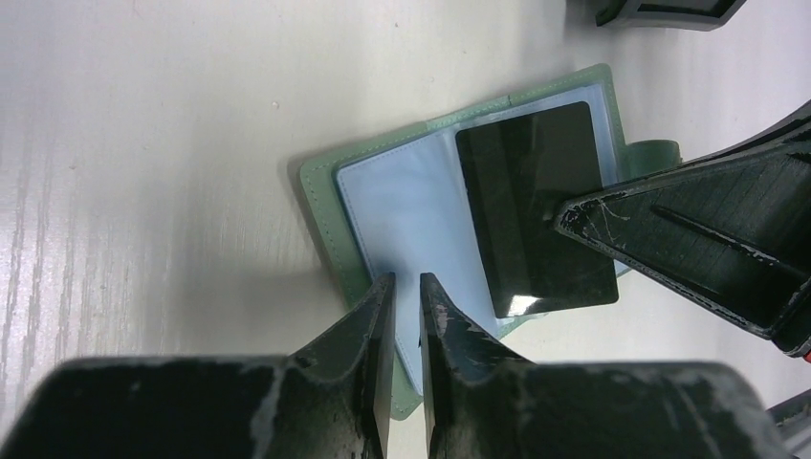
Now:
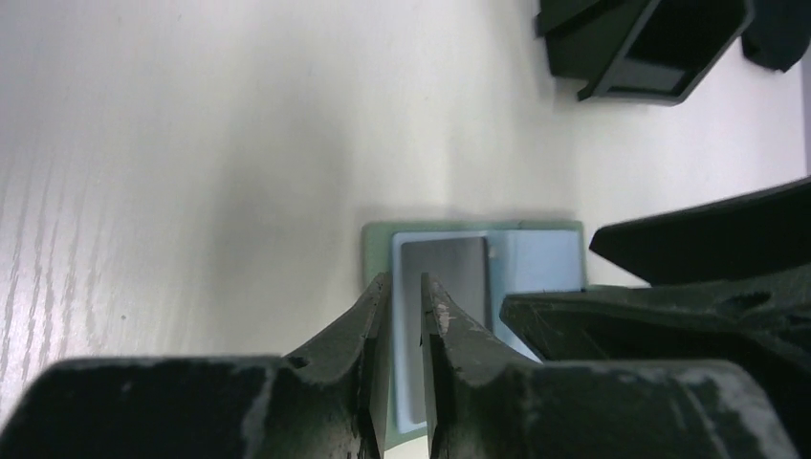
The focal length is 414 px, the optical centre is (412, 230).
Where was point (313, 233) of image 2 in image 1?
[239, 222]
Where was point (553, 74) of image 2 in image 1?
out of view
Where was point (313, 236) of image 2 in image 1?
[239, 226]
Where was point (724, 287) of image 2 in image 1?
moved
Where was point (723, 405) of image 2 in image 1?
on the gripper
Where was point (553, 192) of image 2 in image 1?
hidden
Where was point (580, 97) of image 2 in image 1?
[599, 20]
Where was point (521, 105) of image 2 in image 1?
[524, 33]
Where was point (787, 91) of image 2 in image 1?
out of view
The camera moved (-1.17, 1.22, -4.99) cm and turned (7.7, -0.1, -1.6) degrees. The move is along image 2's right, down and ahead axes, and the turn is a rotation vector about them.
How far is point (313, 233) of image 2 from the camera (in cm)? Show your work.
Same point in image 1: (239, 222)
Lens distortion: small
Corrected for the turn = (239, 222) rotated by (-7.7, 0.1, 1.6) degrees = (238, 273)
Shift in x = 238 − 313 = -75 px
Pixels from centre = 238 − 412 = -174 px
Depth = (focal length × move right − pixels from centre × move ahead) ÷ shift = (414 × (-1.17) − (-174) × (-4.99)) ÷ (-75) = (-484.38 − 868.26) ÷ (-75) = -1352.64 ÷ (-75) = 18.0 cm
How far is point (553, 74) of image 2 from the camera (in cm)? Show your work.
Same point in image 1: out of view, so can't triangulate
Depth by eye ≈ 27.2 cm
